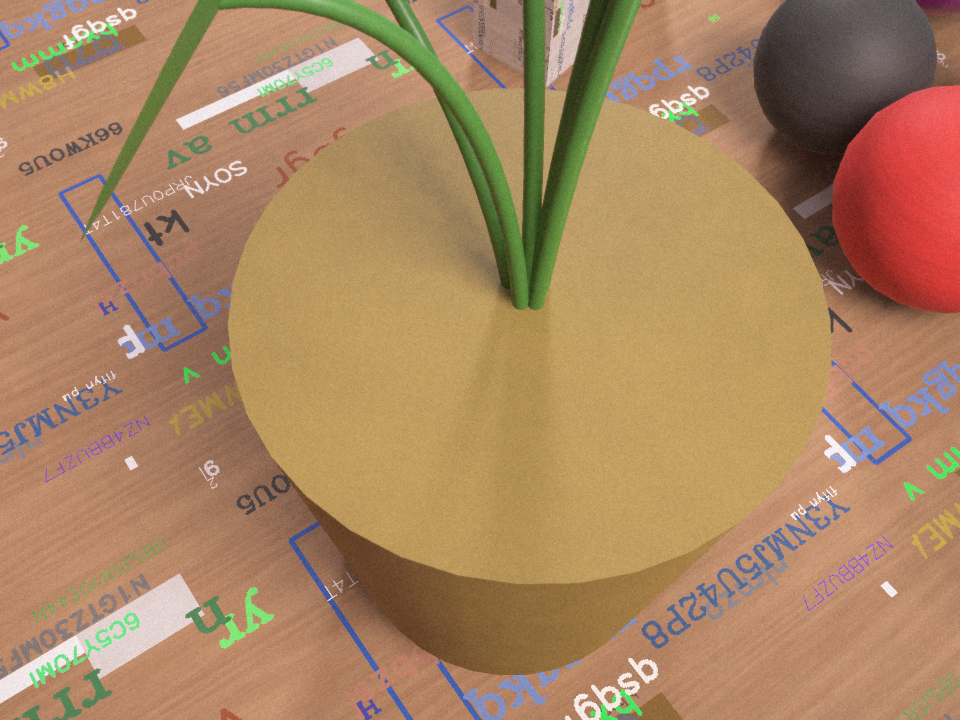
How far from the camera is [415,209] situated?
278 millimetres

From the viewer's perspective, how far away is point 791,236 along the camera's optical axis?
276 millimetres

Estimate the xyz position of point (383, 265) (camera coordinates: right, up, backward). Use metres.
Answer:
(-0.023, 0.022, -0.269)

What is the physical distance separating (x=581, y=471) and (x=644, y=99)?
10.64 inches

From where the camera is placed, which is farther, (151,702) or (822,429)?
(822,429)

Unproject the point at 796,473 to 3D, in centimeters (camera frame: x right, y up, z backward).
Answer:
(10.5, -3.8, -38.1)

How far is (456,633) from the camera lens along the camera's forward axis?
11.45 inches

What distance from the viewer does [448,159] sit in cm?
28.7

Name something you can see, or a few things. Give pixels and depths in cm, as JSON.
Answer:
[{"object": "ball", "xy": [840, 66], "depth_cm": 40.7}]

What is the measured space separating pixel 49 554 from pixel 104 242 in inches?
4.89

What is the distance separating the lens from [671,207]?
28.0 centimetres

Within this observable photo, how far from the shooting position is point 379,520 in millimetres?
233

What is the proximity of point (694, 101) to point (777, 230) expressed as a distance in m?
0.21

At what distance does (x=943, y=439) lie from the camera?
1.276 feet

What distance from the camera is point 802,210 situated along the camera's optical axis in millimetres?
442

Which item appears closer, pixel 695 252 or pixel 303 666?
pixel 695 252

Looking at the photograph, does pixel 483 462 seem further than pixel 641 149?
No

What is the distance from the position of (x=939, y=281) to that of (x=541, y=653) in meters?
0.18
